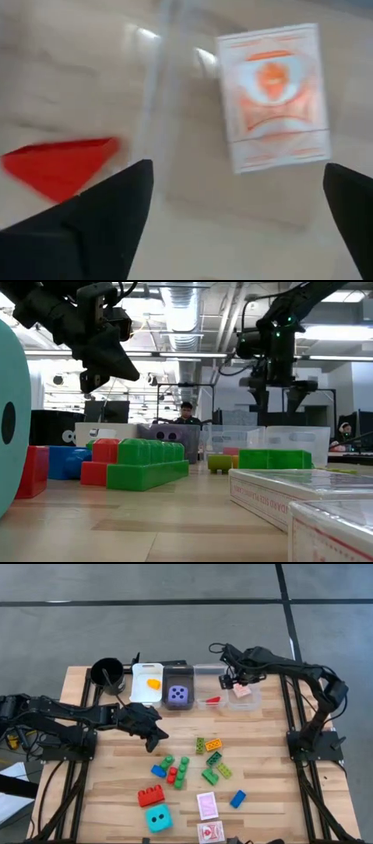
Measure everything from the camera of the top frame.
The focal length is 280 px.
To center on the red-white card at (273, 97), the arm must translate right.
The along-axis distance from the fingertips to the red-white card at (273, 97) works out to 8.9 centimeters.
